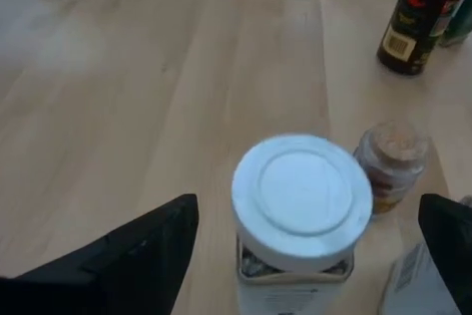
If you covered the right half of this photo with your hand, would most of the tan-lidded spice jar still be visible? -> no
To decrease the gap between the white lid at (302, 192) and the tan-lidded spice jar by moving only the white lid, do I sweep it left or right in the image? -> right
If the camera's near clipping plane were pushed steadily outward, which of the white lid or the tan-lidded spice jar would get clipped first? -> the white lid
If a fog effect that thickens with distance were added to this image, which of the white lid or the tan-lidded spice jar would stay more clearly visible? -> the white lid
